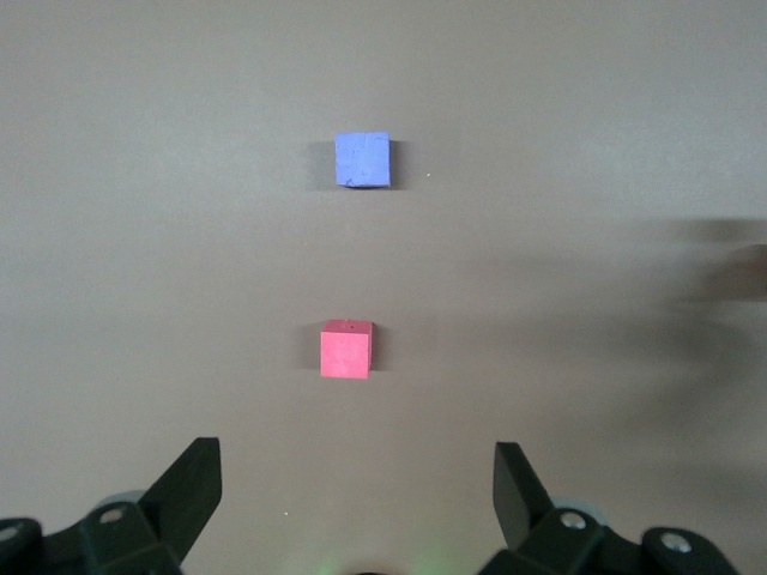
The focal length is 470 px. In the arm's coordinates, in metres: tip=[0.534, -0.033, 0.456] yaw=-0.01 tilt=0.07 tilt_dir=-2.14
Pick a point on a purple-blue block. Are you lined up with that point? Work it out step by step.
Purple-blue block: pixel (361, 150)
Where the gripper would land: (393, 288)
Offset right in the picture ≈ -0.033 m
Offset up in the picture ≈ 0.169 m
Picture right, in the arm's axes = (cos(yaw), sin(yaw)) = (cos(-0.01), sin(-0.01)) = (1.000, -0.010)
Picture up, in the arm's axes = (-sin(yaw), cos(yaw)) = (0.010, 1.000)
Move = offset right × picture right + offset up × picture up = -0.033 × (1.000, -0.010) + 0.169 × (0.010, 1.000) = (-0.031, 0.169) m
Target = tip + move = (0.534, -0.033) + (-0.031, 0.169) = (0.503, 0.136) m
Length of the move = √((-0.031)² + 0.169²) = 0.172 m
Lined up (within 0.02 m)? 0.172 ≥ 0.02, so no
